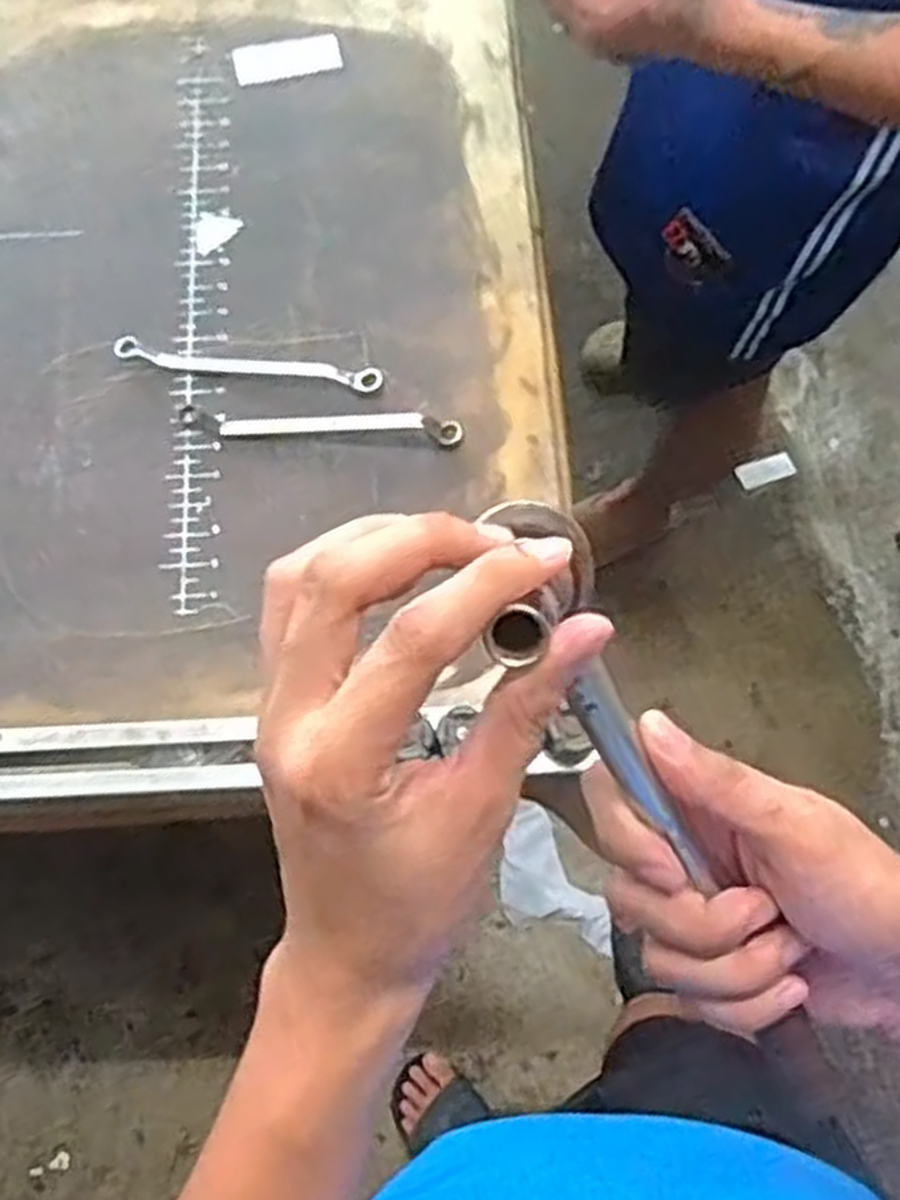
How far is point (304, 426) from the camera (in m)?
0.767
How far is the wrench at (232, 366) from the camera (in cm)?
80.1
